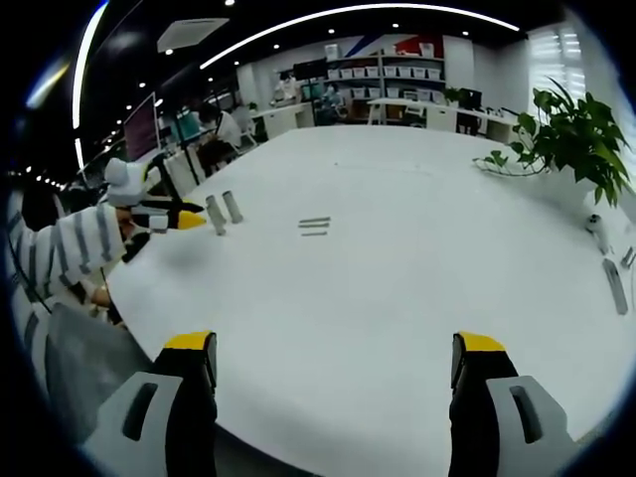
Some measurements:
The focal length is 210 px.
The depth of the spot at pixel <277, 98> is 403 cm.
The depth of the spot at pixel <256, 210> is 42 cm.
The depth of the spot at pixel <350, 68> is 374 cm.
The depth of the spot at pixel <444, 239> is 29 cm.
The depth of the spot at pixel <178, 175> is 162 cm.
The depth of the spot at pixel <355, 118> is 429 cm.
